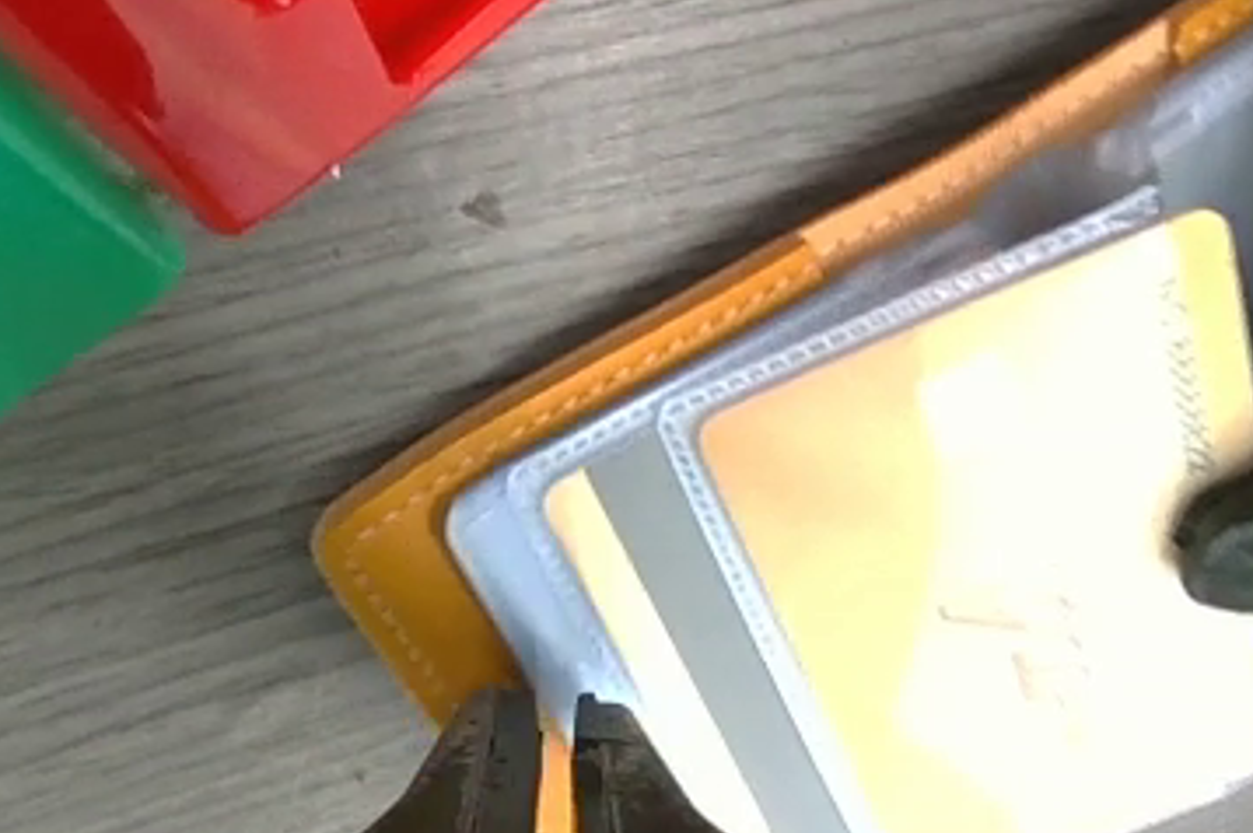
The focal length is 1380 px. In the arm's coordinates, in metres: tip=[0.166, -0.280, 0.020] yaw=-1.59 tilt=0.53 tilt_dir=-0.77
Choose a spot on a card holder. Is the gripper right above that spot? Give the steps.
Card holder: pixel (379, 540)
Spot straight below the gripper: (519, 680)
Gap right in the image ≈ -0.015 m
Gap up in the image ≈ 0.024 m
Image right, in the arm's axes = (cos(yaw), sin(yaw)) = (cos(-1.59), sin(-1.59)) = (-0.019, -1.000)
Image up, in the arm's axes = (-sin(yaw), cos(yaw)) = (1.000, -0.019)
Move = gap right · image right + gap up · image up = -0.015 · (-0.019, -1.000) + 0.024 · (1.000, -0.019) = (0.024, 0.015) m
Goal = tip + move = (0.166, -0.280) + (0.024, 0.015) = (0.190, -0.265) m
Distance to move = √(0.024² + 0.015²) = 0.028 m
Lined up (within 0.02 m)? 0.028 ≥ 0.02, so no
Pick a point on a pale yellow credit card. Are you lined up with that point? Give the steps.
Pale yellow credit card: pixel (953, 498)
Spot straight below the gripper: (519, 680)
Gap right in the image ≈ 0.042 m
Gap up in the image ≈ 0.024 m
Image right, in the arm's axes = (cos(yaw), sin(yaw)) = (cos(-1.59), sin(-1.59)) = (-0.019, -1.000)
Image up, in the arm's axes = (-sin(yaw), cos(yaw)) = (1.000, -0.019)
Move = gap right · image right + gap up · image up = 0.042 · (-0.019, -1.000) + 0.024 · (1.000, -0.019) = (0.023, -0.042) m
Goal = tip + move = (0.166, -0.280) + (0.023, -0.042) = (0.189, -0.322) m
Distance to move = √(0.023² + (-0.042)²) = 0.048 m
Lined up (within 0.02 m)? 0.048 ≥ 0.02, so no
